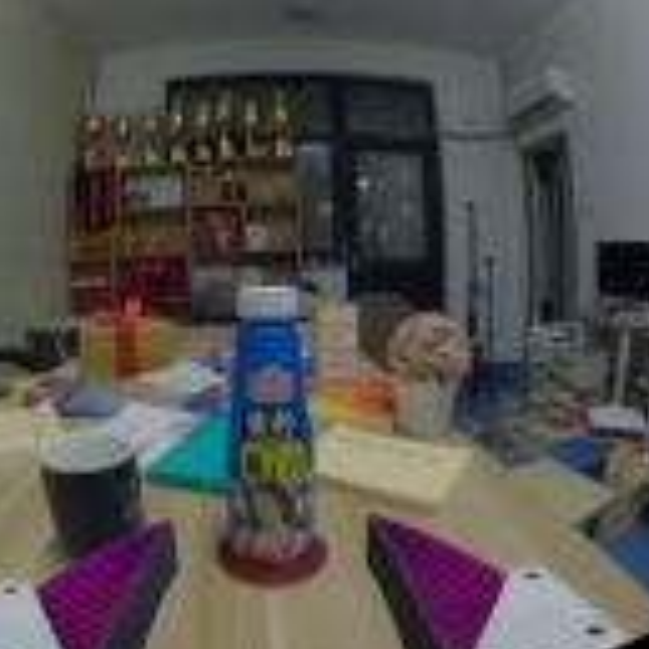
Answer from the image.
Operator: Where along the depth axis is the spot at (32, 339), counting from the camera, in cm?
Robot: 247.5
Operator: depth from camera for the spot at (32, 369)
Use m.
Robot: 1.437
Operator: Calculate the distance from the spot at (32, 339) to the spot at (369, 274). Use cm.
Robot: 268.0
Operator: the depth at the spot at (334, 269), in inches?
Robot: 140.8
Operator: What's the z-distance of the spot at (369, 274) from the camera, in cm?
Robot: 370.9
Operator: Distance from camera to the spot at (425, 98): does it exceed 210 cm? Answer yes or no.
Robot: yes
